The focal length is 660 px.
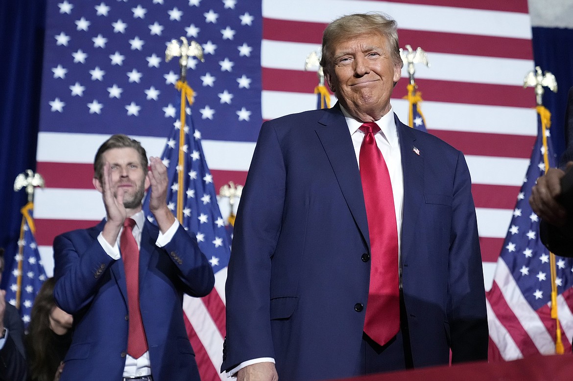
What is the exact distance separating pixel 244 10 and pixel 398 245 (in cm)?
382

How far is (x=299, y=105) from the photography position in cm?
504

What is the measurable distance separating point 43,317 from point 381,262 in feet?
5.91

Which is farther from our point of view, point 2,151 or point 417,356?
point 2,151

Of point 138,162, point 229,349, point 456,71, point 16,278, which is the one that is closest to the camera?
point 229,349

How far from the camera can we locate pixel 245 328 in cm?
158

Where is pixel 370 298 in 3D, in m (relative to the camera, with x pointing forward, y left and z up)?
(1.70, -0.22, -0.28)

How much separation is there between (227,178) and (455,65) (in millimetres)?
2097

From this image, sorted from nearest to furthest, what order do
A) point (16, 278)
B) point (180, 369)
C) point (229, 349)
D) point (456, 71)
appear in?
point (229, 349), point (180, 369), point (16, 278), point (456, 71)

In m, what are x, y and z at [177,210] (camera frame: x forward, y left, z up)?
(3.79, 0.63, -0.12)

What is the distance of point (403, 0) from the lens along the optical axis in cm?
541

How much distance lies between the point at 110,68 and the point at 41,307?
243cm

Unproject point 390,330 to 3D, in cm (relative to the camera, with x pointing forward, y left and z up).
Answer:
(167, -26, -36)

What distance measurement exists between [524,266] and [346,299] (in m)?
2.80

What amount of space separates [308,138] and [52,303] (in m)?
1.61

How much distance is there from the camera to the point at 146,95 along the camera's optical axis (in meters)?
4.86

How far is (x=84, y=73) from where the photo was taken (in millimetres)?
4805

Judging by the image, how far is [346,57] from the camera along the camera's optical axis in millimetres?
1920

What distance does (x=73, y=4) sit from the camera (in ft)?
16.1

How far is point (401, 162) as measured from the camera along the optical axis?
187 cm

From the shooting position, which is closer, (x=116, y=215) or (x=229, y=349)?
(x=229, y=349)

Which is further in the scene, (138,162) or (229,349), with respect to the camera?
(138,162)

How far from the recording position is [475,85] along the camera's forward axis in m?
5.30
